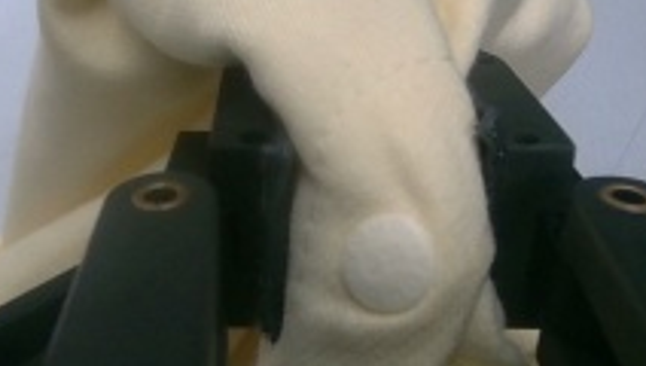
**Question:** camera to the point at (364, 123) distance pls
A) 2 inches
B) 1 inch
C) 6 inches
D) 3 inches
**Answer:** D

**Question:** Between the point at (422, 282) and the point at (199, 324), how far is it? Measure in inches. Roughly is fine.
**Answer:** 1 inch

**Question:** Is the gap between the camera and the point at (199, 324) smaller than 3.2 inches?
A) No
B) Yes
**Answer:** B

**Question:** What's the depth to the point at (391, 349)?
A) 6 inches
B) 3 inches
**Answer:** B

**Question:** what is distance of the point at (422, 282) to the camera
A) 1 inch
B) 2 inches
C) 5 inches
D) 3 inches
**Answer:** D

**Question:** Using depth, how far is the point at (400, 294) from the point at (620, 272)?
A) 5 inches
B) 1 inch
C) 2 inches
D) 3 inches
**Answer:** B

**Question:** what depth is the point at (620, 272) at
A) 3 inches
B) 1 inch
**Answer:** A

